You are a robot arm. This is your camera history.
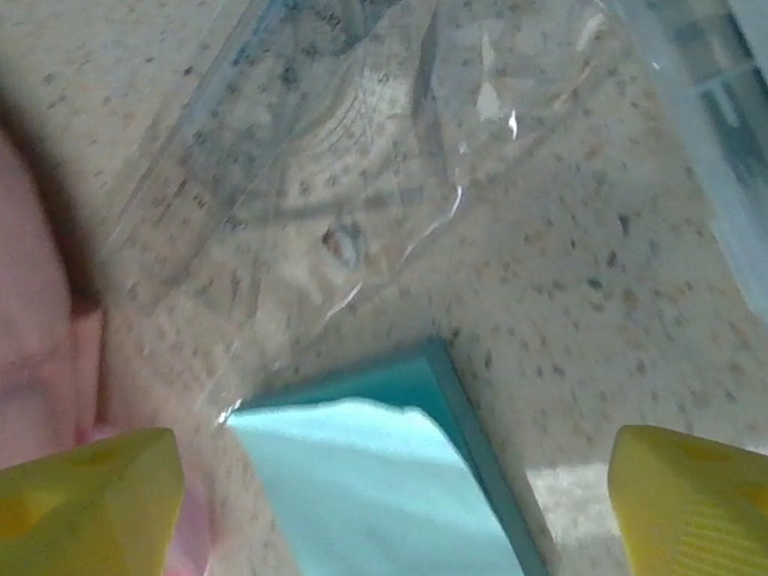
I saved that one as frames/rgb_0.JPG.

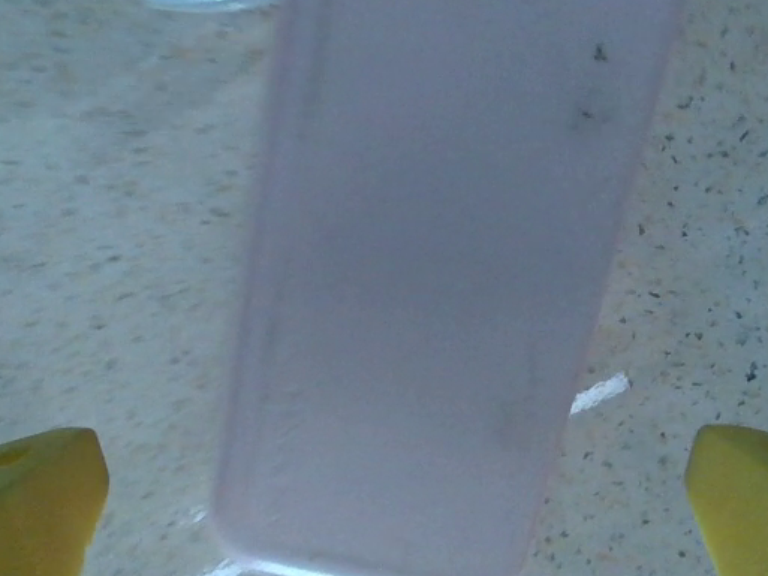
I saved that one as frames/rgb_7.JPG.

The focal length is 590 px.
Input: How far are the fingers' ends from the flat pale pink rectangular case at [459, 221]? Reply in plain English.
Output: Straight-line range from the fingertips to the flat pale pink rectangular case at [459, 221]: 6.4 centimetres.
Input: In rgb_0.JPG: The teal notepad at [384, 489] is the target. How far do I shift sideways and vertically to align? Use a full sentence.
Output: You point straight at the teal notepad at [384, 489] after moving 0.2 centimetres to the left and 6.3 centimetres down.
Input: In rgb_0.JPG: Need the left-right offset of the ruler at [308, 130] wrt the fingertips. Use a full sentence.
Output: The left/right gap between the gripper fingers and the ruler at [308, 130] measures 2.3 centimetres to the left.
